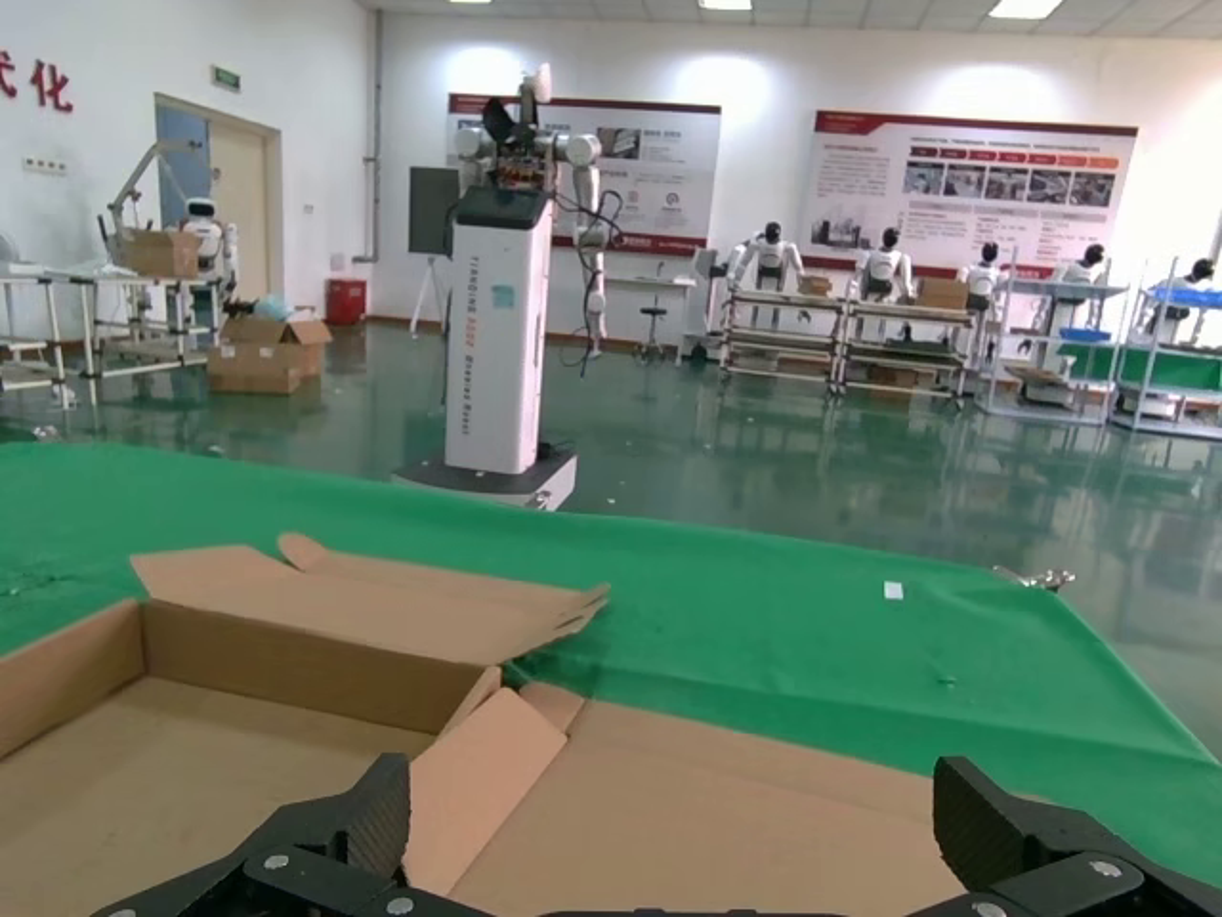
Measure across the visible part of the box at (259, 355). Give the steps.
Real size ≈ 70.6 cm
Edge pixels: (209, 354), (321, 357)
Apparent size = √((321 − 209)² + (357 − 354)²) = 112 px
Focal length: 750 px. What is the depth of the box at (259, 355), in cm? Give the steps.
Distance from the camera = focal length × real size ÷ apparent size = 750 × 70.6 ÷ 112 = 472.8 cm
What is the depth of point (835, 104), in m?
6.174
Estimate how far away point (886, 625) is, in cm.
63.2
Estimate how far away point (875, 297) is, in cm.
591.2
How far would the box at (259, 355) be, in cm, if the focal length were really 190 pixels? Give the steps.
Distance from the camera = focal length × real size ÷ apparent size = 190 × 70.6 ÷ 112 = 119.8 cm
